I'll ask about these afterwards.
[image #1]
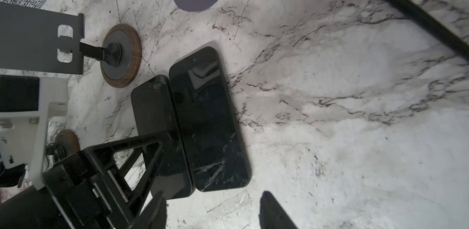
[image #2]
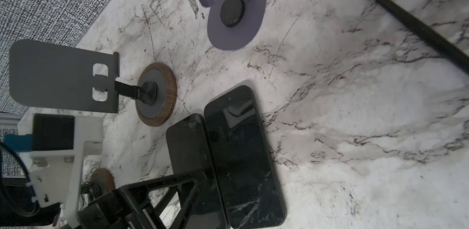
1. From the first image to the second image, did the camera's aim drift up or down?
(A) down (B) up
(B) up
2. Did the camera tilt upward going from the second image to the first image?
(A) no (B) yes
(A) no
